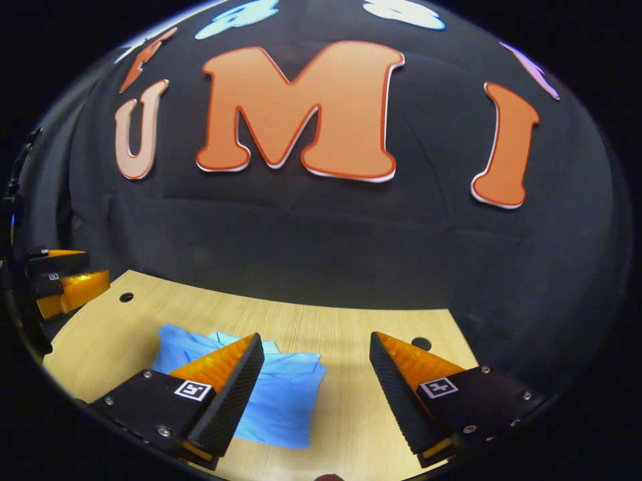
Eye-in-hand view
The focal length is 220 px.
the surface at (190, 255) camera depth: 462 mm
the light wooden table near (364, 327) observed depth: 449 mm
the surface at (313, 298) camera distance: 497 mm
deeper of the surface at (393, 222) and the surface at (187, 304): the surface at (187, 304)
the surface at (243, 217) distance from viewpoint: 388 mm
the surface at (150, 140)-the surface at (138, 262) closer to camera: the surface at (150, 140)
